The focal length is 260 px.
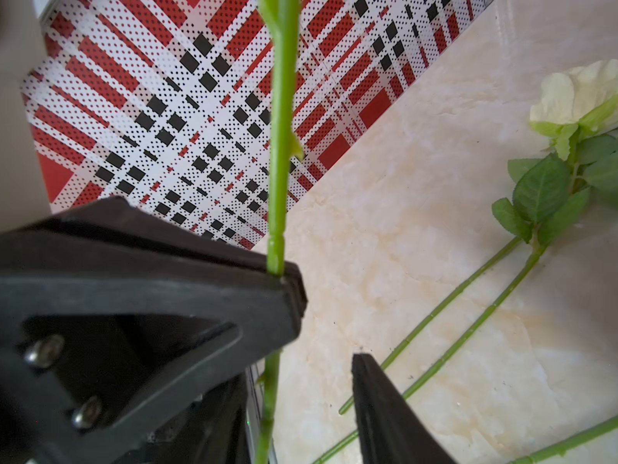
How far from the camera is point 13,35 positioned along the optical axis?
2.71 inches

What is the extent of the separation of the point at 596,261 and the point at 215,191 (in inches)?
20.05

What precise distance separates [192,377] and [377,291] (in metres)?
0.286

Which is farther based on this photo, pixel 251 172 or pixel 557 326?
pixel 251 172

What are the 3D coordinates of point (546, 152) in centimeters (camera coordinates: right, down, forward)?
(25.4, -8.0, 28.9)

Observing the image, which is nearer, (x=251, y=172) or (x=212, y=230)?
(x=251, y=172)

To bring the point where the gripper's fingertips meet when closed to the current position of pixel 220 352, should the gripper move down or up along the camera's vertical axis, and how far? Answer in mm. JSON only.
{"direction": "up", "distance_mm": 18}

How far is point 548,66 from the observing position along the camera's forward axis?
1.086ft

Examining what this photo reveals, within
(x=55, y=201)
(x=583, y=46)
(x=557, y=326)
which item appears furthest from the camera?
(x=55, y=201)

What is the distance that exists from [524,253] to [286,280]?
286 millimetres

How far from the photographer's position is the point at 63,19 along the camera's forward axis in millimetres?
298

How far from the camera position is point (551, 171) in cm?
24.7

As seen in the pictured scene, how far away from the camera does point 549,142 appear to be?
0.291m

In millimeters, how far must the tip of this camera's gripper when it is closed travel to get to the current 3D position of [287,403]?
284

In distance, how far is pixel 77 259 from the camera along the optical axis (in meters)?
0.060

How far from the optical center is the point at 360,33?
450 mm

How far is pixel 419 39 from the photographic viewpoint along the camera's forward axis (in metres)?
0.499

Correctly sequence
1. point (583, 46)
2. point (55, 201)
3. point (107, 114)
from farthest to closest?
point (55, 201), point (107, 114), point (583, 46)

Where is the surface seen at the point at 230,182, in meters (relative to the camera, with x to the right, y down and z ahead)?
(-0.155, -0.090, 0.497)

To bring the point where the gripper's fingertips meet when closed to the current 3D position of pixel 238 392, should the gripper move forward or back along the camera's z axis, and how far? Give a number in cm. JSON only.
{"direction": "back", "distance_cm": 2.0}

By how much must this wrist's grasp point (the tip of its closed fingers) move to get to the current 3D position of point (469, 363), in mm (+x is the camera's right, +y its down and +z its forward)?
(151, 63, 151)

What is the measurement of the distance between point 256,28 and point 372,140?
24.8cm

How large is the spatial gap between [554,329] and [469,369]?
0.074 meters

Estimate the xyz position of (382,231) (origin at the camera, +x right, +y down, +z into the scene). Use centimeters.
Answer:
(10.1, -0.1, 36.7)

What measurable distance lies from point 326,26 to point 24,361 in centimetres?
50.8

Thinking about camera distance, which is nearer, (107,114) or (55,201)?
(107,114)

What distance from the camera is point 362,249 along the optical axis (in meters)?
0.373
